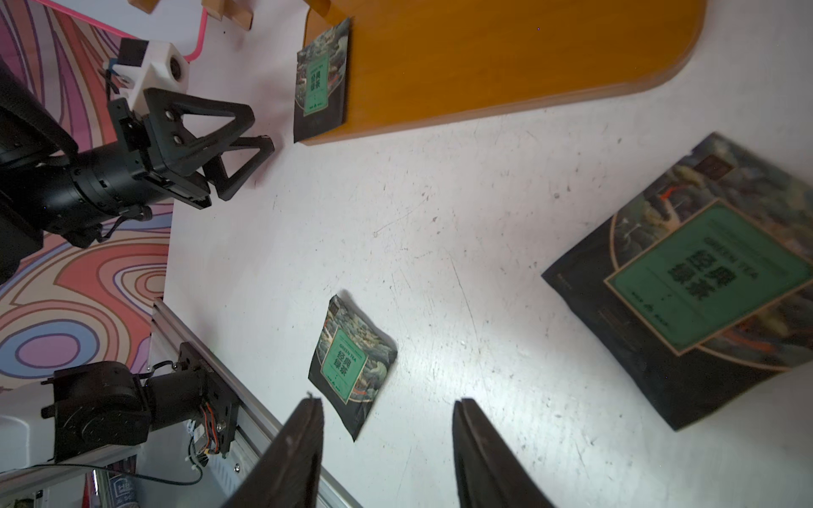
**Tell me whether the green label at (345, 358) is left or right of the end effector. Use a full sentence.**
Compared with the jaws, the green label at (345, 358) is off to the left.

**Along the approach direction, how far is the green label at (345, 358) past the fingertips in mm? A rough figure will do. Use a full sentence.**
Moving straight along its axis, the tool tip reaches the level of the green label at (345, 358) after 113 millimetres.

